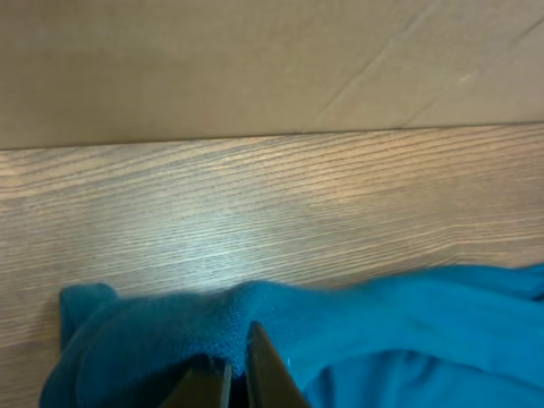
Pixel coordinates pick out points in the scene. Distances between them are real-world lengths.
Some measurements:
**Point (16, 154) from point (519, 65), distance?**
Around 501 mm

**Please report the distance between the lens and point (115, 181).**
Around 332 mm

**Not the pixel distance, the real one: how far is point (234, 99) from point (449, 314)?**
Around 312 mm

**Not the pixel distance, the real one: how far is point (115, 181) from point (212, 214)?**
Around 97 mm

